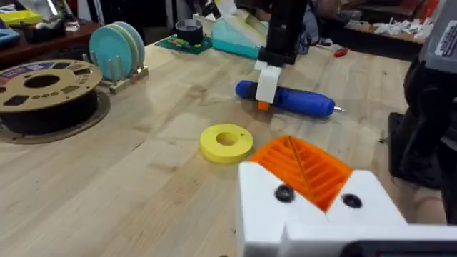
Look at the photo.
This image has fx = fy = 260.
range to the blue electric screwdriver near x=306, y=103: 510 mm
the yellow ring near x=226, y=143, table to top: 17 mm
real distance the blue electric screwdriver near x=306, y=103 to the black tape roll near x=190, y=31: 457 mm
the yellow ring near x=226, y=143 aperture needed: 87 mm
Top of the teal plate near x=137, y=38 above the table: 120 mm
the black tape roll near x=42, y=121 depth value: 428 mm
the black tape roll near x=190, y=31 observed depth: 786 mm
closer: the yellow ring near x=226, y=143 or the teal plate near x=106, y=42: The yellow ring
